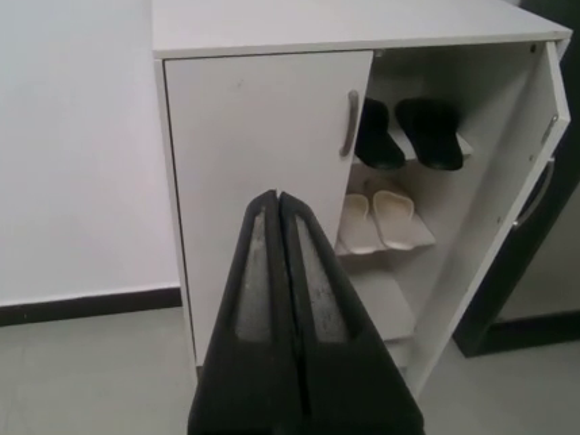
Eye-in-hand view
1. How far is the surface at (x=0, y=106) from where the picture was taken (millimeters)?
718 millimeters
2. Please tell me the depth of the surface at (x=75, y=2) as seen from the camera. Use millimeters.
656 millimeters
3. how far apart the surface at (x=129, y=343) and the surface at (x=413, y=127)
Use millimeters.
802 millimeters
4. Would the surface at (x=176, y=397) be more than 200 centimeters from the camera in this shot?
no
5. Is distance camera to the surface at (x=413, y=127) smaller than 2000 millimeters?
yes
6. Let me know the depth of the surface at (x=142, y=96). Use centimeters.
77.4 centimeters
